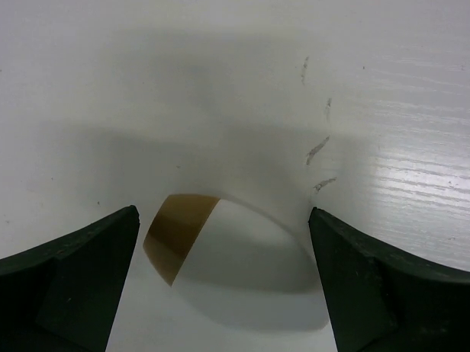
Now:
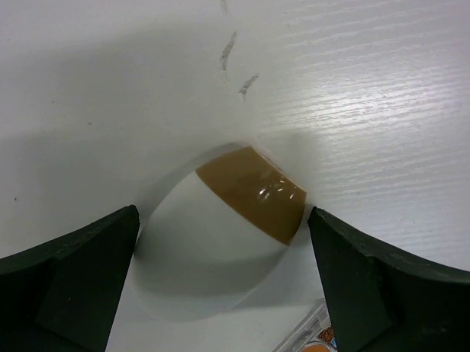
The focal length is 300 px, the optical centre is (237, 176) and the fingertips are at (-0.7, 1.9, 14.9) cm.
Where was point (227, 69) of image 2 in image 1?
[310, 165]
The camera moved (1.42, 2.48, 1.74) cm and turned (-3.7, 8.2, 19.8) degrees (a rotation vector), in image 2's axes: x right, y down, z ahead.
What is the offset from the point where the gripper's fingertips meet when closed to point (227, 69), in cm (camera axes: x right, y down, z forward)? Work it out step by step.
Match in image 1: (310, 165)
Lens distortion: small
Without the rotation = (310, 165) rotated by (3.7, -8.2, -19.8) degrees = (256, 130)
Shift in y = 130 - 69 = 61 px
Pixels from centre = 130 - 176 = -46 px
Depth = (focal length * move down - pixels from centre * move ahead) / shift = (300 * 2.48 - (-46) * 1.74) / 61 = (744 - (-80.04)) / 61 = 824.04 / 61 = 13.5 cm
Right of the camera = (x - centre x) * depth / focal length = (227 - 237) * 13.5 / 300 = -0.5 cm
Down from the camera = (y - centre y) * depth / focal length = (69 - 176) * 13.5 / 300 = -4.8 cm
Offset = (right, down, depth) - fingertips = (-0.5, -4.8, 13.5) - (-0.7, 1.9, 14.9) = (0.2, -6.7, -1.4) cm
Between the fingers? no
